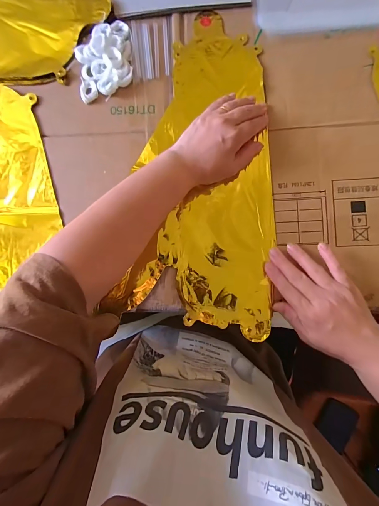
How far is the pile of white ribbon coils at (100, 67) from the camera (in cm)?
35.6
